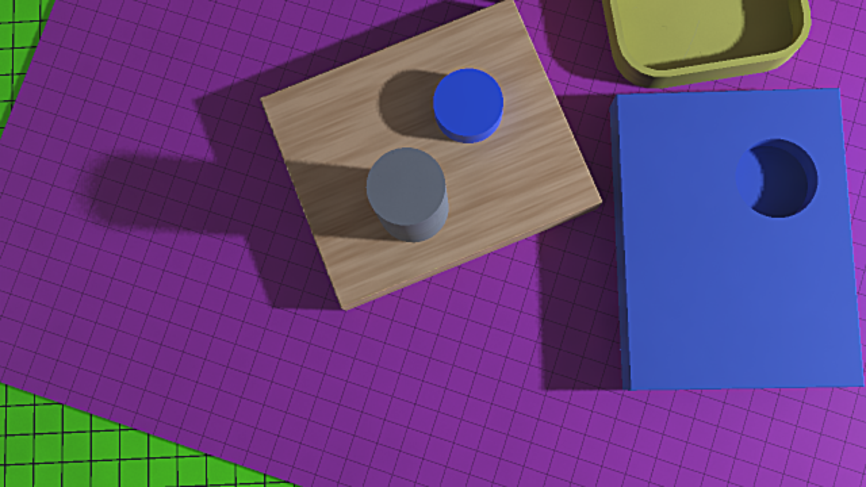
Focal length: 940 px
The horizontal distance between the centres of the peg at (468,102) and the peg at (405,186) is 0.051 m.
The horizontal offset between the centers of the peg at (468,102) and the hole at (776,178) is 0.139 m.
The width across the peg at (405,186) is 0.032 m.
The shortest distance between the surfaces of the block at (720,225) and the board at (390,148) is 0.008 m.
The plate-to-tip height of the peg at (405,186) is 0.046 m.
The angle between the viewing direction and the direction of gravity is 9 deg.
